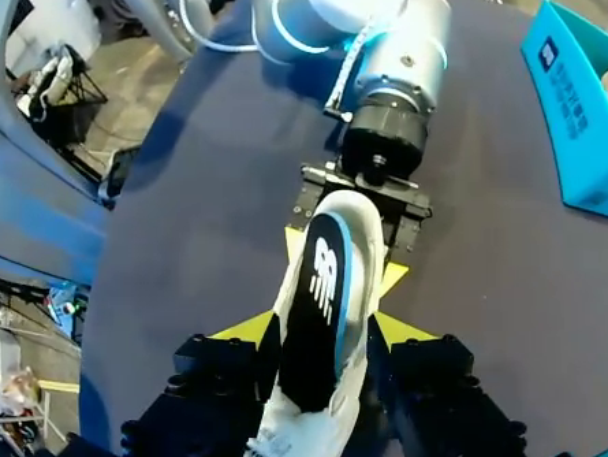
[request] What is the distance between the camera and the spot at (x=125, y=278)?
(A) 52.7 cm
(B) 33.0 cm
[reply] (B) 33.0 cm
[request] Estimate how far from the lens the spot at (x=338, y=205) is.
(A) 11.0 cm
(B) 19.6 cm
(C) 3.5 cm
(D) 6.2 cm
[reply] (B) 19.6 cm
[request] Which one is closer up, the spot at (x=272, y=271) or the spot at (x=197, y=164)?
(A) the spot at (x=197, y=164)
(B) the spot at (x=272, y=271)
[reply] (B) the spot at (x=272, y=271)
[request] Q: distance between the spot at (x=526, y=140) and the spot at (x=338, y=205)?
(A) 34.8 cm
(B) 49.3 cm
(C) 69.9 cm
(D) 24.6 cm
[reply] (A) 34.8 cm
